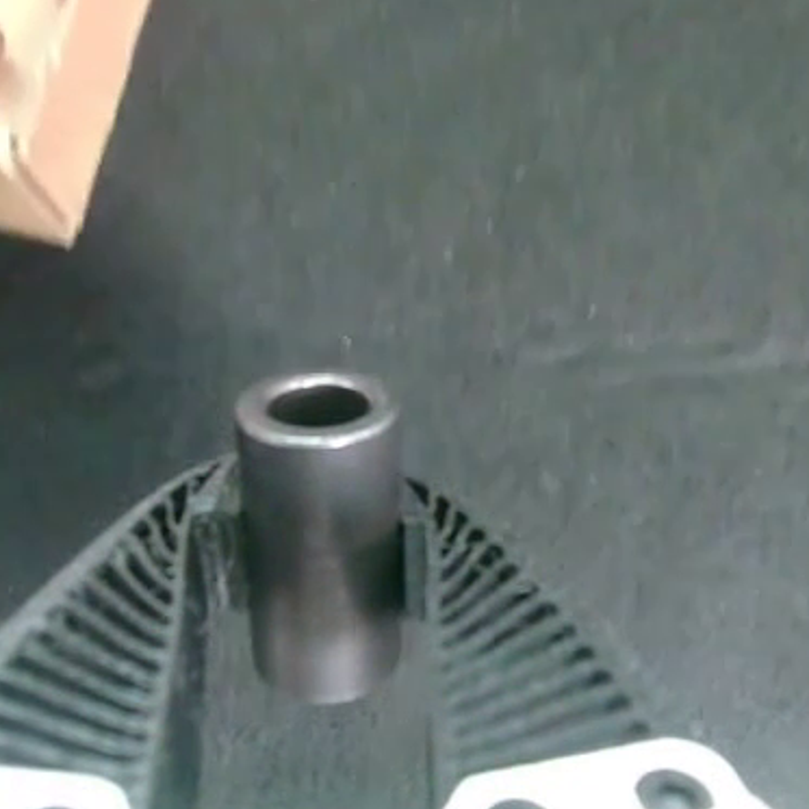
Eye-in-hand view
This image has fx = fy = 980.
Q: Estimate the dark grey metal sleeve near [315, 434]'s real width, not how big it looks in the image.
A: 1.8 centimetres.
Q: How far into the scene is the dark grey metal sleeve near [315, 434], counting from the camera?
a: 3.4 centimetres b: 18.5 centimetres c: 10.6 centimetres d: 6.0 centimetres
A: c
Q: Could you tell me how long the dark grey metal sleeve near [315, 434] is in the real world?
a: 2.5 centimetres b: 4.1 centimetres c: 6.8 centimetres
A: b
